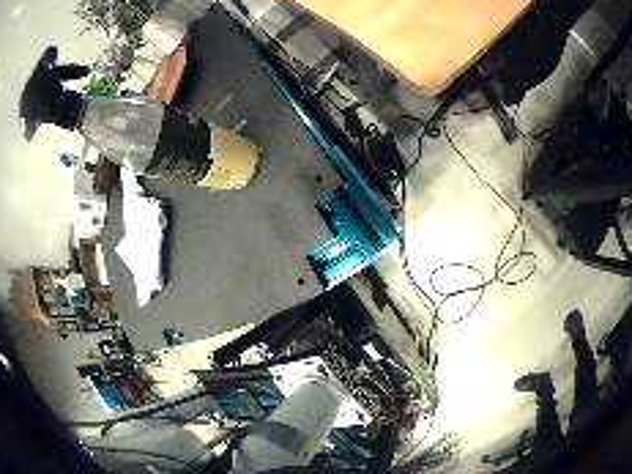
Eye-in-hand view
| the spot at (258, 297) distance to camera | 0.301 m |
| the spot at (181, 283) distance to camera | 0.388 m |
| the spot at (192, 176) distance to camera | 0.199 m |
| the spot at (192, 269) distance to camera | 0.366 m |
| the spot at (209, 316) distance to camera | 0.359 m |
